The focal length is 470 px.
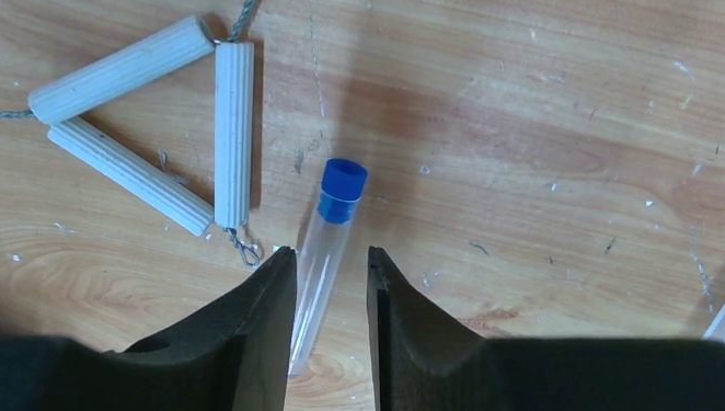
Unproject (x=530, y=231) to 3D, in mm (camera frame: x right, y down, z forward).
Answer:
(54, 8, 151)

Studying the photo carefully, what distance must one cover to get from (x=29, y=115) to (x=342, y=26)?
0.10 m

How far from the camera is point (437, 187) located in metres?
0.15

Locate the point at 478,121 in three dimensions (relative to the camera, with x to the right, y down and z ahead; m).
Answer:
(0.034, -0.025, 0.138)

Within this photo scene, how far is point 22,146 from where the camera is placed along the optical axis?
150 mm

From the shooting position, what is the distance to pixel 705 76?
13.0cm

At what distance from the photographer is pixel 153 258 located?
164 millimetres

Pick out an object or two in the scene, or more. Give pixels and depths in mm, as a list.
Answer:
- white triangle [164,125]: 144 mm
- blue-capped tube [337,202]: 137 mm

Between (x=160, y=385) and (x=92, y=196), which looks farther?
(x=92, y=196)

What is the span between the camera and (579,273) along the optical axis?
0.513 feet

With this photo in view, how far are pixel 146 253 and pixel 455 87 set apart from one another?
118 millimetres

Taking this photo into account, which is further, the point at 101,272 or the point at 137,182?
the point at 101,272

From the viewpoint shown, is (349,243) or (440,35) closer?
(440,35)

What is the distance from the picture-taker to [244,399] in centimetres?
7.6

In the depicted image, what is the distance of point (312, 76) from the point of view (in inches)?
5.35

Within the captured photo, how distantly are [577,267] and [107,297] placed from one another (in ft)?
0.55

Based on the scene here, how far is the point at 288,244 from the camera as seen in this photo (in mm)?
159

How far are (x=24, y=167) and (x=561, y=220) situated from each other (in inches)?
6.94
